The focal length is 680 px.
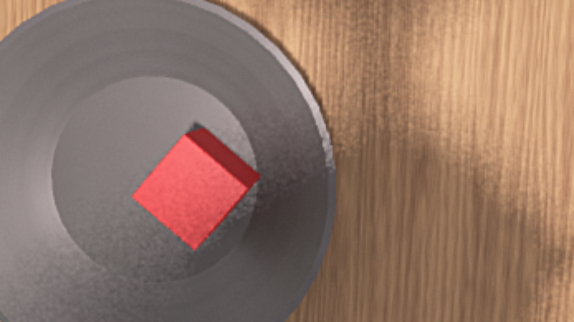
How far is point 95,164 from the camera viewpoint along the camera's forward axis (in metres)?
0.30

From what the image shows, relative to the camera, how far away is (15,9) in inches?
11.67

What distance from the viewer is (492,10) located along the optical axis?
27.0 centimetres

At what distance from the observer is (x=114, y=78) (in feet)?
0.95

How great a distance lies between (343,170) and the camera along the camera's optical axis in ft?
0.94

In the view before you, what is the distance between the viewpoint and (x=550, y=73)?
0.27m

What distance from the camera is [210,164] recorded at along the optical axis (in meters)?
0.26

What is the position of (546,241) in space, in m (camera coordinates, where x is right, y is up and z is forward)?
(0.110, -0.035, 0.280)

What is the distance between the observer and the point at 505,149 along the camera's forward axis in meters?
0.28
